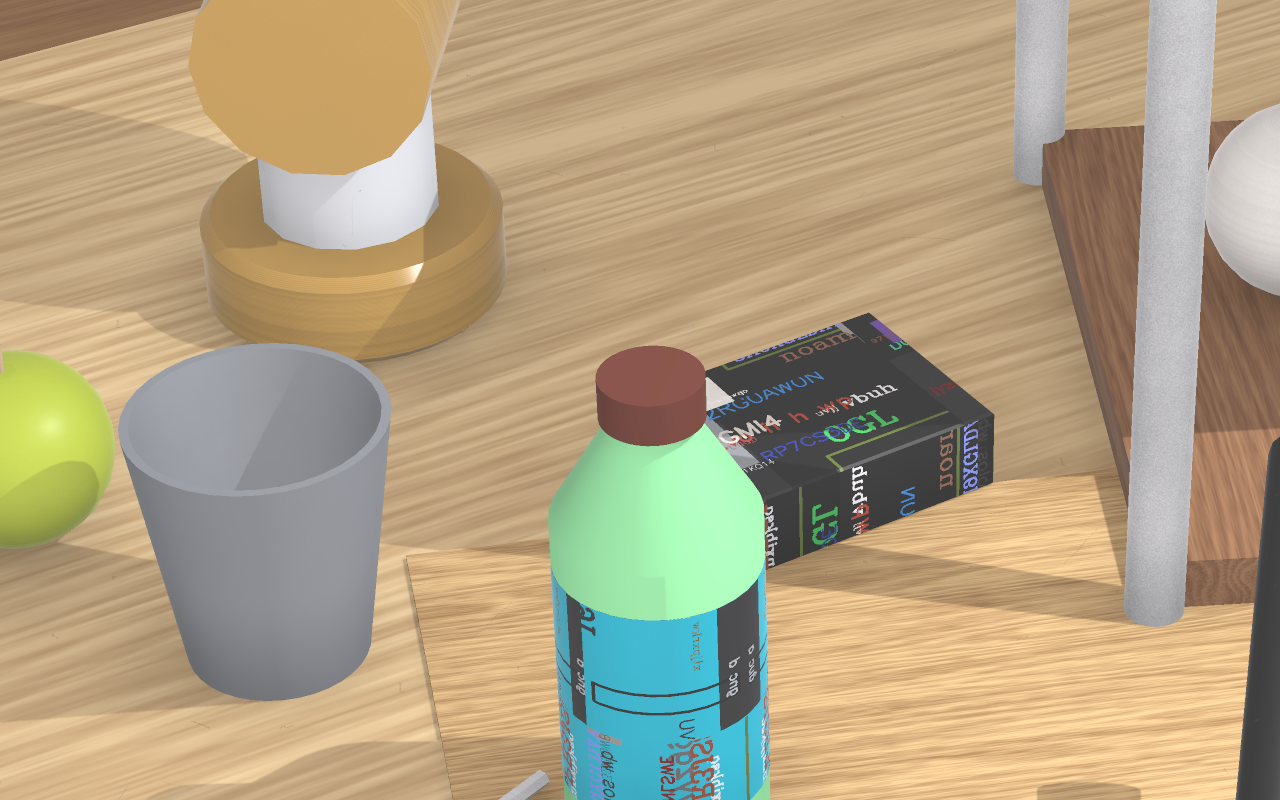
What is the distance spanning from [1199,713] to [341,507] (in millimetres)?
264

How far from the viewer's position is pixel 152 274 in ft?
4.581

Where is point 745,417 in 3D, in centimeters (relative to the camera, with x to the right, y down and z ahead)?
(3.4, 0.6, 125.3)

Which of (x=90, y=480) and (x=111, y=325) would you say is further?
(x=111, y=325)

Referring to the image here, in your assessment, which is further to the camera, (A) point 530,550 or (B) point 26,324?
(B) point 26,324

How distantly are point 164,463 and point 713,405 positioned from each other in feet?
0.604

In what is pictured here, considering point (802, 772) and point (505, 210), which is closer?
point (802, 772)

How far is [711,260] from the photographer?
1391mm

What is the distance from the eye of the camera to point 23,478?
122.2 cm

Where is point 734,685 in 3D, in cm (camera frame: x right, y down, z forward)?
(2.6, 8.0, 108.6)

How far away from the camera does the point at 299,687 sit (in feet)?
3.888

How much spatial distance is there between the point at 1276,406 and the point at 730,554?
278 millimetres

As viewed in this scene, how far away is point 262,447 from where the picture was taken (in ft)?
3.968

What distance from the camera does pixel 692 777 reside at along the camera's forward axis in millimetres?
1095

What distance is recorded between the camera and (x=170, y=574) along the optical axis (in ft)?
3.836

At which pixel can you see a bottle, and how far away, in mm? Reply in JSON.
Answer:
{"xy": [659, 597], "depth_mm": 1059}

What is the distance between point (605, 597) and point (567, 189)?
395 mm

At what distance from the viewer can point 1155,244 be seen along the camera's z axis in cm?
112.5
